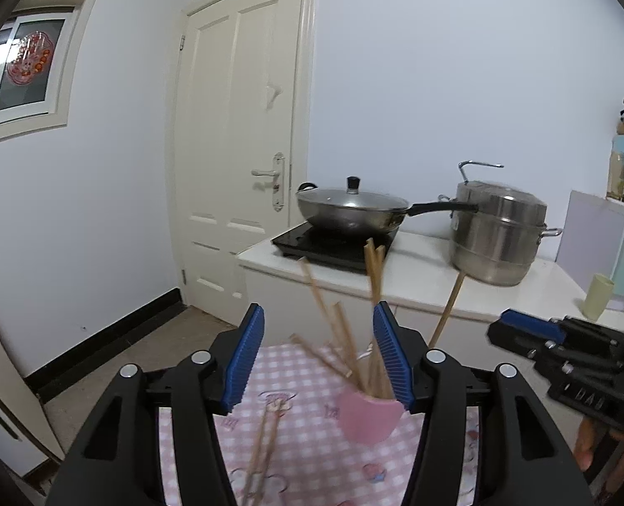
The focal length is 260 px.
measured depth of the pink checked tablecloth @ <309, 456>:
0.241 meters.
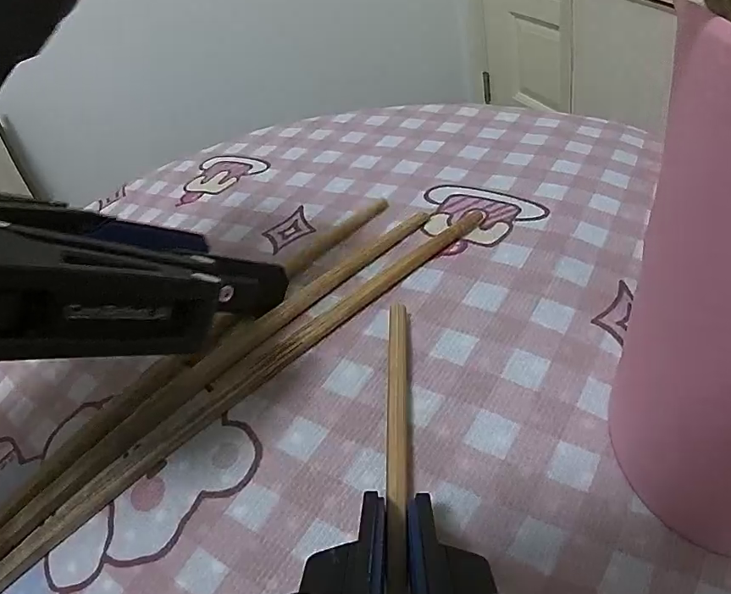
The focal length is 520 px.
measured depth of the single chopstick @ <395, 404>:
0.144 meters.
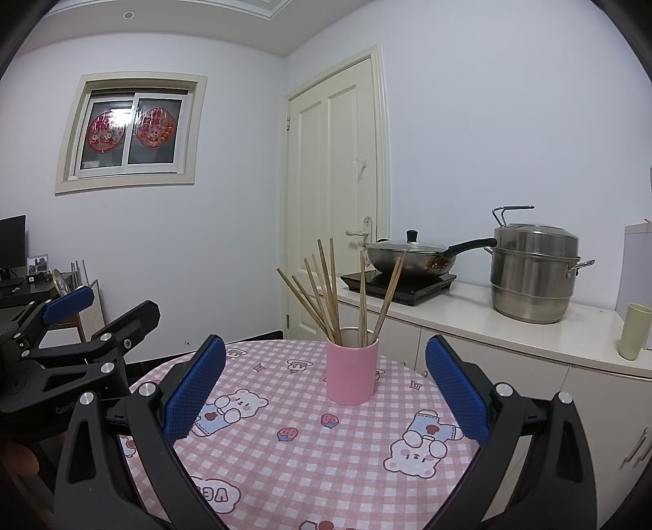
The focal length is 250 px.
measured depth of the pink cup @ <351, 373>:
0.343 meters.
